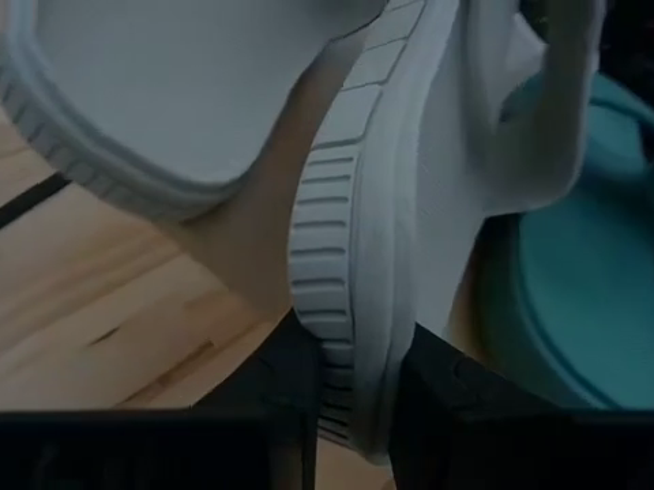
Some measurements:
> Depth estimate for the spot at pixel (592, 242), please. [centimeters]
21.8 cm.
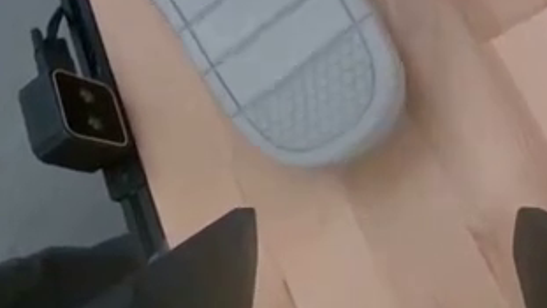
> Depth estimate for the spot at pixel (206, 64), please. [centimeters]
28.4 cm.
